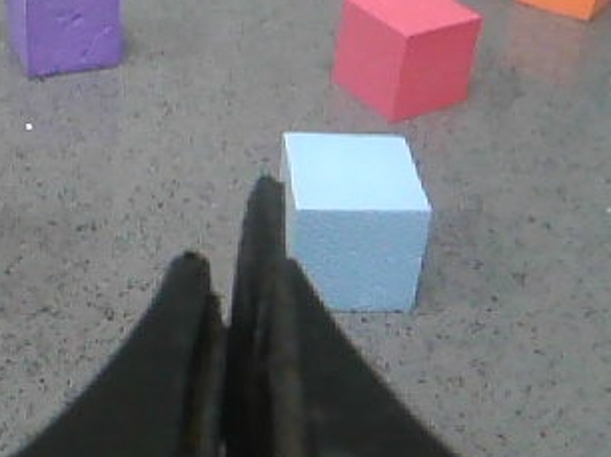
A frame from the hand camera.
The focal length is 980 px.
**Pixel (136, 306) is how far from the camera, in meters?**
0.44 m

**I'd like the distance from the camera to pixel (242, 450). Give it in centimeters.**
10 cm

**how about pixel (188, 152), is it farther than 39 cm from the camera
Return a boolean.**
true

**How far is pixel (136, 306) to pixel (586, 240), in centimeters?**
23 cm

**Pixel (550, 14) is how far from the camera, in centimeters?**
74 cm

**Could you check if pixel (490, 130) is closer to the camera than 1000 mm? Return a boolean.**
true

